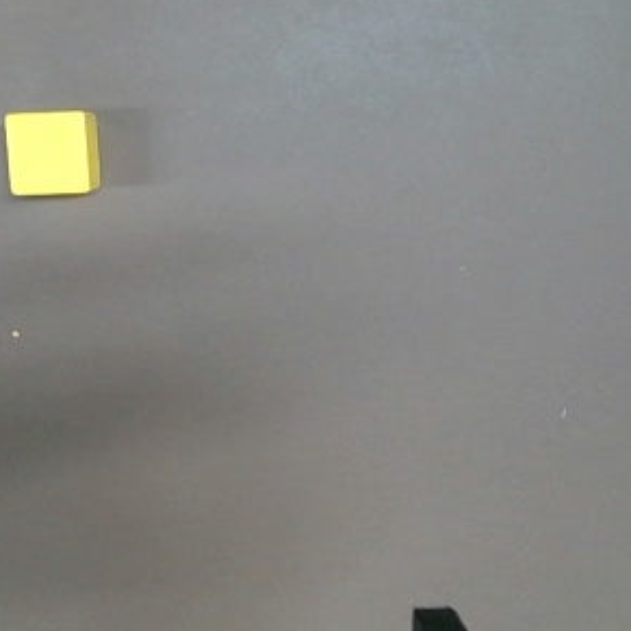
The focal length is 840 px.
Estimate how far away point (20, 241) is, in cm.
57.9
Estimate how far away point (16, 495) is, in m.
0.62
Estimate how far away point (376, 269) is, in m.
0.57
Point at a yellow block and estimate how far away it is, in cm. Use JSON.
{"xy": [50, 144], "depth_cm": 50.9}
